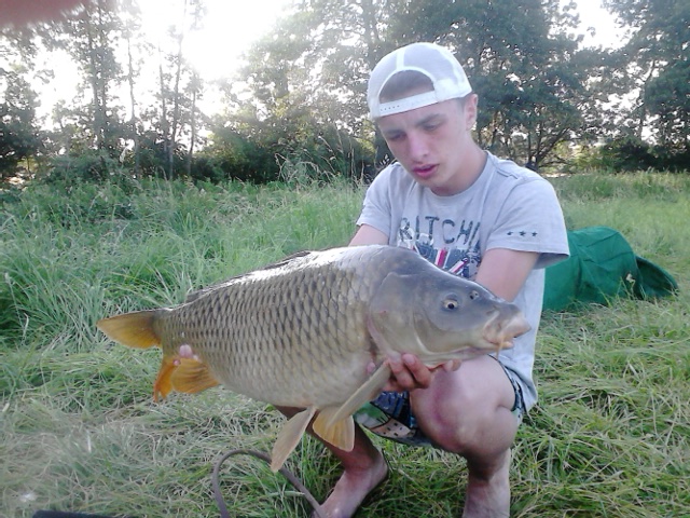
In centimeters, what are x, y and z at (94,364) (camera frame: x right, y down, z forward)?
(-97, 41, 222)

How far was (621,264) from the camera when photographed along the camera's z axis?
118 inches

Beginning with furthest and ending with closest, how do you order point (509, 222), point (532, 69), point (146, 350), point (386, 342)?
point (532, 69)
point (146, 350)
point (509, 222)
point (386, 342)

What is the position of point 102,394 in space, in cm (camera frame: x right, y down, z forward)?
(-88, 49, 209)

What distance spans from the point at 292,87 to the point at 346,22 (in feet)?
9.61

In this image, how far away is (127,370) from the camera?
2.16 metres

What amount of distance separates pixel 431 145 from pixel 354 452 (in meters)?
0.77

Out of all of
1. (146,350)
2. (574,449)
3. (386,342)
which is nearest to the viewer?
(386,342)

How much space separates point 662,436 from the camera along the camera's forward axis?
1.66 m

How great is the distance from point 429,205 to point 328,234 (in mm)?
2173

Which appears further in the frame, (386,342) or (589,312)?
(589,312)

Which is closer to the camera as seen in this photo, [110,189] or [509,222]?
[509,222]

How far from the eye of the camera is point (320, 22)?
18391 mm

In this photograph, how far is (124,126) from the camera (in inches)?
512

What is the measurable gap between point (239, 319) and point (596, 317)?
207 cm

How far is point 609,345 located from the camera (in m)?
2.30

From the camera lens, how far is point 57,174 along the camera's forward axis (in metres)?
8.99

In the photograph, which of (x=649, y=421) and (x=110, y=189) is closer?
(x=649, y=421)

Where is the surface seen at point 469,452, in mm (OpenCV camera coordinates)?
(263, 409, 1213)

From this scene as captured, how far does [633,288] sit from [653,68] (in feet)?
67.0

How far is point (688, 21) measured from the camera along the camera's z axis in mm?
18750

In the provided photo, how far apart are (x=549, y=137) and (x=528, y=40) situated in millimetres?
3372

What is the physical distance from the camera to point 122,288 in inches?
110
